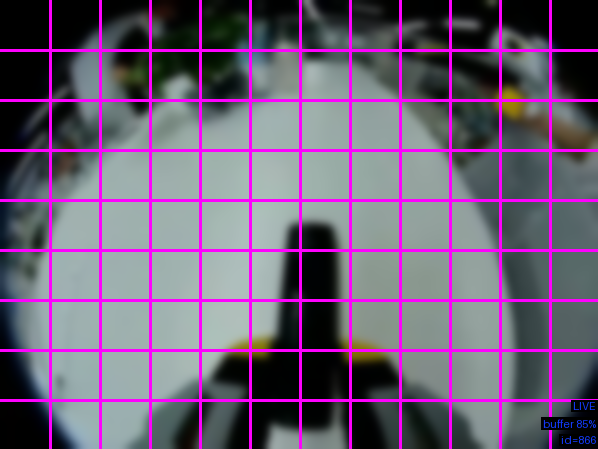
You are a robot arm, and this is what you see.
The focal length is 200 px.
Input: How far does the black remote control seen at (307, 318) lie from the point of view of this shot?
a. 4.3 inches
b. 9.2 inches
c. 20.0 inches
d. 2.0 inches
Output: a. 4.3 inches
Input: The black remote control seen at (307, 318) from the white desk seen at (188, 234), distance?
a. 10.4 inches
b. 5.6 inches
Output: b. 5.6 inches
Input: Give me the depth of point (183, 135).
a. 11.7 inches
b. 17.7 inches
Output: a. 11.7 inches
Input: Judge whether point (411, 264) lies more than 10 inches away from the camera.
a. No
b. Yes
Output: a. No
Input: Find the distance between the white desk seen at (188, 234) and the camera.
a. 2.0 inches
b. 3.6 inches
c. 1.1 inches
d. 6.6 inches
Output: d. 6.6 inches
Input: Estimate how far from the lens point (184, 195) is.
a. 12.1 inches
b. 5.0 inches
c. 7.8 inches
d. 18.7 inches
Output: c. 7.8 inches
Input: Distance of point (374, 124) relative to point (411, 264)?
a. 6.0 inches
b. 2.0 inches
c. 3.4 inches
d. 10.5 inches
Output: d. 10.5 inches
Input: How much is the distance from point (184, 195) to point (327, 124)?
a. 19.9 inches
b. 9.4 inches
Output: b. 9.4 inches
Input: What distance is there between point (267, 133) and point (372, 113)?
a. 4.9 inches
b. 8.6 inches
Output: b. 8.6 inches
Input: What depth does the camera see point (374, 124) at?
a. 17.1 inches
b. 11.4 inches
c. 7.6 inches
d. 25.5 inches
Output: b. 11.4 inches
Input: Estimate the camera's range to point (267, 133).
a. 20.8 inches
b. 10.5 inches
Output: b. 10.5 inches
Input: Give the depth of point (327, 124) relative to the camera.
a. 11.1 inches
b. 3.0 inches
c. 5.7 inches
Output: a. 11.1 inches
